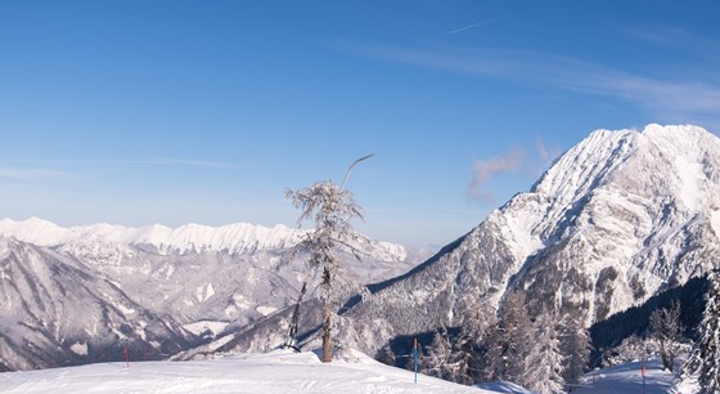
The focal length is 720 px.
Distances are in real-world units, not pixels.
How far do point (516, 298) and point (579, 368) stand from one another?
366 inches

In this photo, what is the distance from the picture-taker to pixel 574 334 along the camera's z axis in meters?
66.4

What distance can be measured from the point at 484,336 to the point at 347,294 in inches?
1304

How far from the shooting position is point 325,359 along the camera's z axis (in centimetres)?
3613

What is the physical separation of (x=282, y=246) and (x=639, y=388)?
4099 centimetres

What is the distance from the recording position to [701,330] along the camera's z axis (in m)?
53.6

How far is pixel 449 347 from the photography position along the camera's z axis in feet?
245

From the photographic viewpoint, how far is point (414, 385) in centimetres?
2972

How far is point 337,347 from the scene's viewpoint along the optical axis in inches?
1459

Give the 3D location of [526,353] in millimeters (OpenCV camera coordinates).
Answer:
(13358, 12544, 56606)

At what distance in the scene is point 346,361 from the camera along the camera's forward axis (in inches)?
1449

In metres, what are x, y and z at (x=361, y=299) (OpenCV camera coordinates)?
(0.17, 5.65, 39.43)

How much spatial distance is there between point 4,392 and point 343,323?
1616 cm

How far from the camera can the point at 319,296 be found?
3613 centimetres

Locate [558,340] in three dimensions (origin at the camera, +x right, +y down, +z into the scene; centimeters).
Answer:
(1668, 1206, 5920)

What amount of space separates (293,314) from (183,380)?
10.5 metres

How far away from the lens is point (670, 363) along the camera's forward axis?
244 ft
